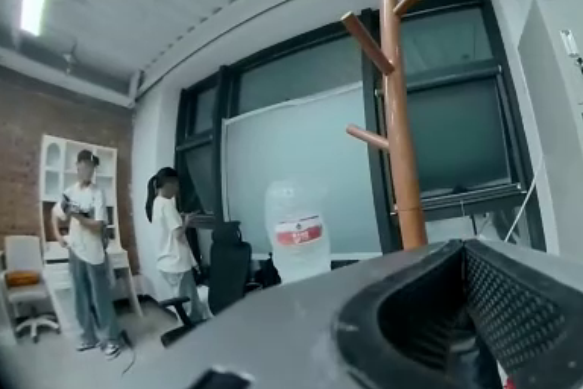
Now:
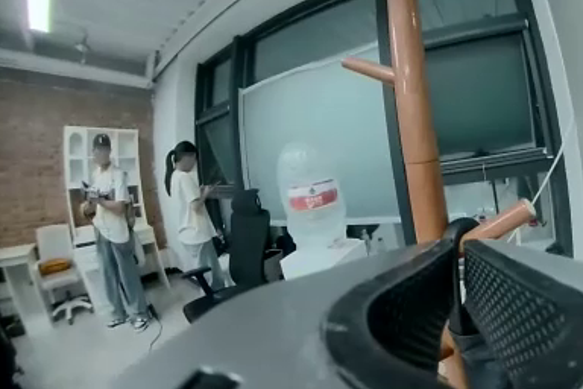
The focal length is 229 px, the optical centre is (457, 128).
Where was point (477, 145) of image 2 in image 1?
[456, 181]
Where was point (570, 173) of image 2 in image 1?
[542, 206]
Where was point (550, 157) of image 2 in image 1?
[523, 192]
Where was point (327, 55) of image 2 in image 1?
[312, 92]
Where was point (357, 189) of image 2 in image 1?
[340, 225]
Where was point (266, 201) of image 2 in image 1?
[247, 234]
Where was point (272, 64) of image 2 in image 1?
[257, 97]
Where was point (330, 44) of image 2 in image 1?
[315, 82]
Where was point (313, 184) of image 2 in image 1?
[300, 220]
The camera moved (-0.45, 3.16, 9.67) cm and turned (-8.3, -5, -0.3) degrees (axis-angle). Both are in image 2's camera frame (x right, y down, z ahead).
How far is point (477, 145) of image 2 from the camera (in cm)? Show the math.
Match in image 1: (456, 181)
Lens distortion: small
With the camera's turn undone = (456, 181) rotated by (8.3, 5, 0.3) degrees = (476, 147)
Shift in y = 147 − 145 = 2 px, too small to triangulate
Estimated depth ≈ 147.5 cm
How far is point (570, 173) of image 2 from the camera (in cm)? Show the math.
Match in image 1: (542, 206)
Lens distortion: too large to triangulate
Estimated depth ≈ 109.8 cm
